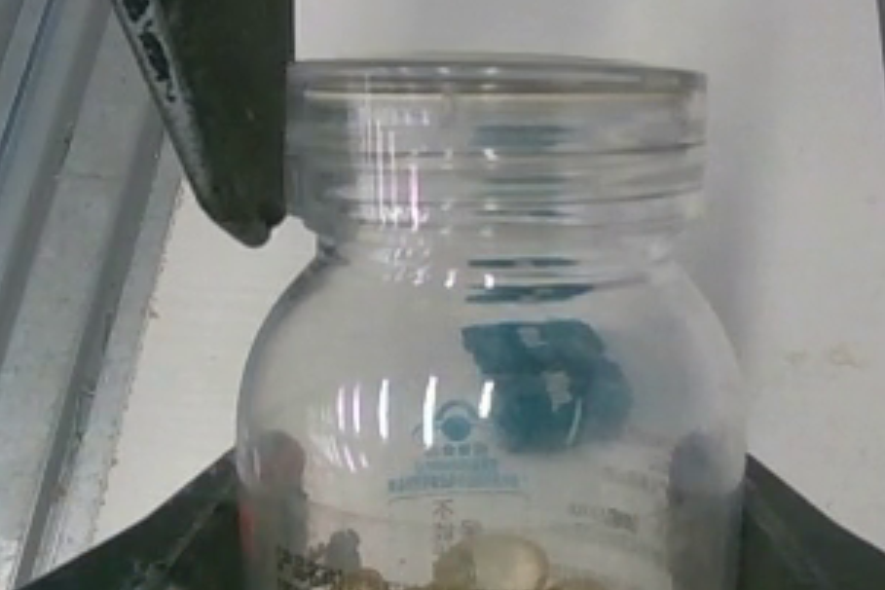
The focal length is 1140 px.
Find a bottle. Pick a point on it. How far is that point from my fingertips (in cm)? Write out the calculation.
Where the fingertips would meet: at (493, 461), depth ~ 14.9 cm
Bottle: at (495, 442), depth ~ 9.6 cm
Ahead = object depth - fingertip depth = 9.6 - 14.9 = -5.3 cm
Right of the fingertips ~ 0.1 cm
Down from the fingertips ~ -0.8 cm
Distance = sqrt(ahead**2 + right**2 + down**2) = sqrt((-5.3)**2 + 0.1**2 + (-0.8)**2) = 5.4 cm
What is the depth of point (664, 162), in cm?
10.0
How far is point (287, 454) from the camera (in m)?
0.103
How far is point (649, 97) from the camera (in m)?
0.098
